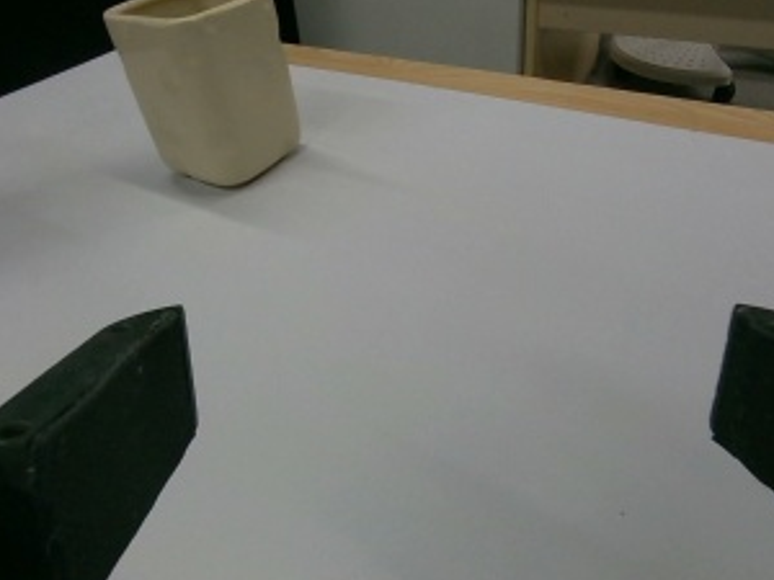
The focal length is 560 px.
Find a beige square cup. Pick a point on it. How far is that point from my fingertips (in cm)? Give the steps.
Where the fingertips would meet: at (445, 323), depth: about 11.2 cm
Beige square cup: at (194, 39), depth: about 30.2 cm
Ahead = object depth - fingertip depth = 30.2 - 11.2 = 19.0 cm
Right of the fingertips: about -12.1 cm
Down from the fingertips: about -14.2 cm
Total distance = sqrt(ahead^2 + right^2 + down^2) = sqrt(19.0^2 + (-12.1)^2 + (-14.2)^2) = 26.6 cm
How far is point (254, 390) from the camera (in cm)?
24.0
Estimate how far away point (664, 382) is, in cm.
22.2
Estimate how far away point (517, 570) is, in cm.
17.4
